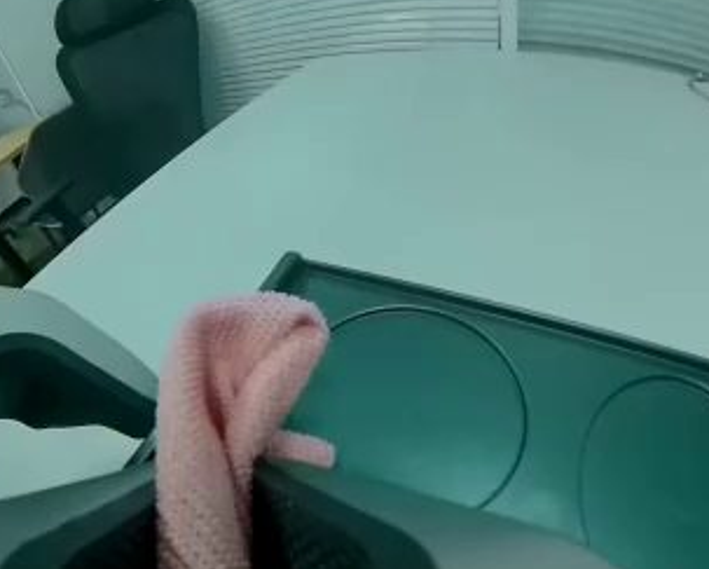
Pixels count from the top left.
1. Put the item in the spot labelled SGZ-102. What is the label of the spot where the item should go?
SGZ-102
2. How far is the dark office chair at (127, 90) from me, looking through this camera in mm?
The dark office chair at (127, 90) sits 780 mm from the camera.
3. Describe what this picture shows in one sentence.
A gripper holds a folded pink cloth near a green panel with two circular outlines on a pale table, with a dark office chair in the background.
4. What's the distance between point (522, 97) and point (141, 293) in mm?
The actual distance between point (522, 97) and point (141, 293) is close to 536 mm.
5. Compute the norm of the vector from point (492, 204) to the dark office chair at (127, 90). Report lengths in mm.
Going straight from point (492, 204) to the dark office chair at (127, 90) covers 1008 mm.
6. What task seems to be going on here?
Wiping a surface with a cloth.
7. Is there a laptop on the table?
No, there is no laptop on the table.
